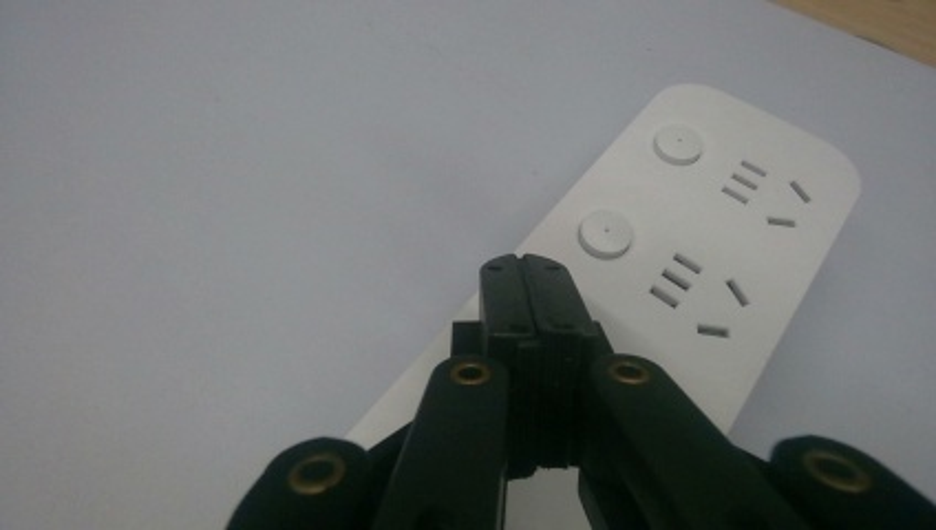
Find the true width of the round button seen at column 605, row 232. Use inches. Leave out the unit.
0.6
